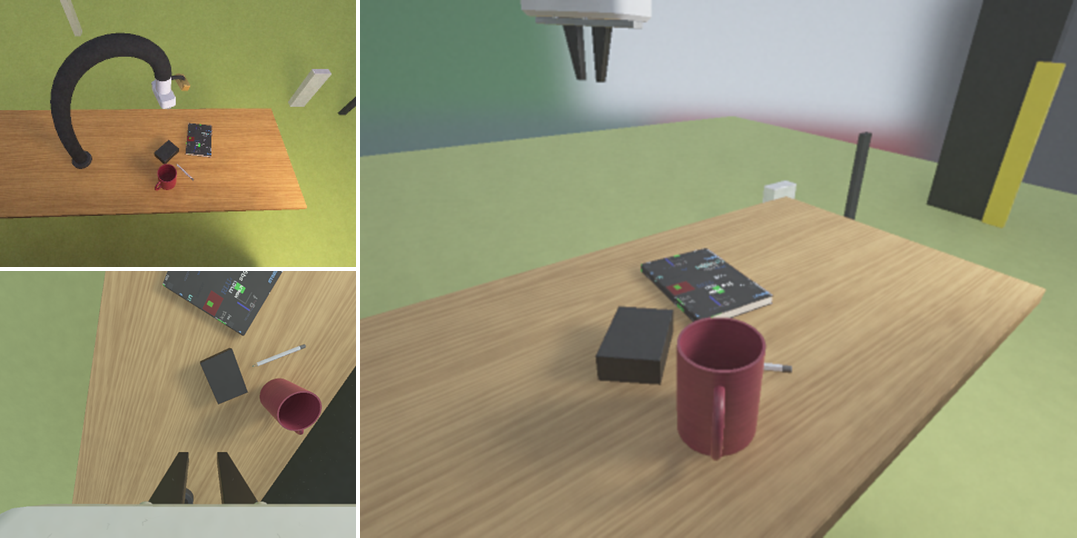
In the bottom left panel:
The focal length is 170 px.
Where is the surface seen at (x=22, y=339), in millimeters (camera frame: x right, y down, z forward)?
(-957, -408, 1221)

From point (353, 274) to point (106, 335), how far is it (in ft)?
1.688

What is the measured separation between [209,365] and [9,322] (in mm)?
1428

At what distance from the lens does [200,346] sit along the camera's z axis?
37.3 centimetres

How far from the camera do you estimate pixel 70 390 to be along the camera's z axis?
131.1cm

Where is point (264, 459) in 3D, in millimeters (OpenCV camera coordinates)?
(254, 160, 456)

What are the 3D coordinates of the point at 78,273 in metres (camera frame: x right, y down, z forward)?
(-0.538, -0.731, 1.031)

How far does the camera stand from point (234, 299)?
1.044 feet

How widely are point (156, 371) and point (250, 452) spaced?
0.333 metres

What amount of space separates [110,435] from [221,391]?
1.070 ft

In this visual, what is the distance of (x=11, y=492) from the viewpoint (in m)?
1.778

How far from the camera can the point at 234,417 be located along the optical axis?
42.2 cm

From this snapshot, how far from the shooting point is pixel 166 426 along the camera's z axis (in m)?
0.459

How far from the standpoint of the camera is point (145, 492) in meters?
0.557

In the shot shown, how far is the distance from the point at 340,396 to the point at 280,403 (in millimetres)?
531

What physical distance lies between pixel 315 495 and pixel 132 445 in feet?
2.192

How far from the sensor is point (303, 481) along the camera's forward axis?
0.623 meters

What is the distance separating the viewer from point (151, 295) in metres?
0.352
